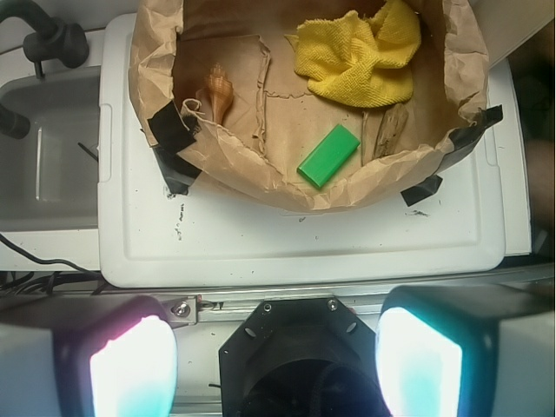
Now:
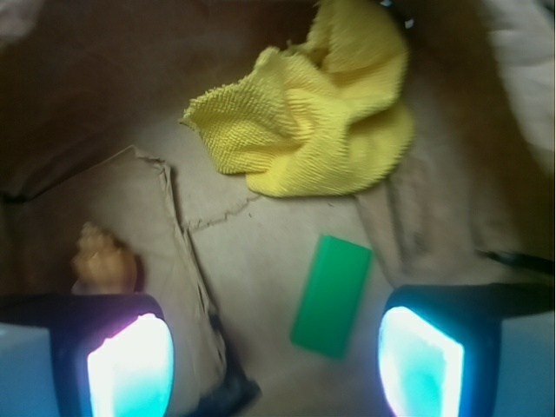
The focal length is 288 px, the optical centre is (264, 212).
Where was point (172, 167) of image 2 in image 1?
[271, 58]
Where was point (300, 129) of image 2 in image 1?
[351, 59]
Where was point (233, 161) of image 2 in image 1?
[307, 66]
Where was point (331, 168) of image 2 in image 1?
[358, 85]
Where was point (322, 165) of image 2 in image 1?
[354, 82]
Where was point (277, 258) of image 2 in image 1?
[307, 129]
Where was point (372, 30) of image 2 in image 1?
[405, 25]
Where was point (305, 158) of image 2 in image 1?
[347, 75]
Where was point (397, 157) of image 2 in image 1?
[394, 100]
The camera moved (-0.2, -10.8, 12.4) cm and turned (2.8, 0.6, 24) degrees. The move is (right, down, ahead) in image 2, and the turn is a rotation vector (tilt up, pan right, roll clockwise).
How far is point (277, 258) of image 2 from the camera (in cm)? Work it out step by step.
Same point in image 1: (307, 129)
Lens distortion: small
Without the rotation = (307, 129) rotated by (-2.8, -0.6, -24) degrees = (269, 134)
Shift in y = 134 - 258 = -124 px
Pixels from centre = 134 - 212 = -78 px
Depth = (focal length × move down - pixels from centre × move ahead) / shift = (288 × (-10.8) - (-78) × 12.4) / (-124) = (-3110.4 - (-967.2)) / (-124) = -2143.2 / (-124) = 17.3 cm
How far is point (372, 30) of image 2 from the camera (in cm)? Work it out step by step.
Same point in image 1: (405, 25)
Lens distortion: too large to triangulate
Estimated depth ≈ 12.4 cm
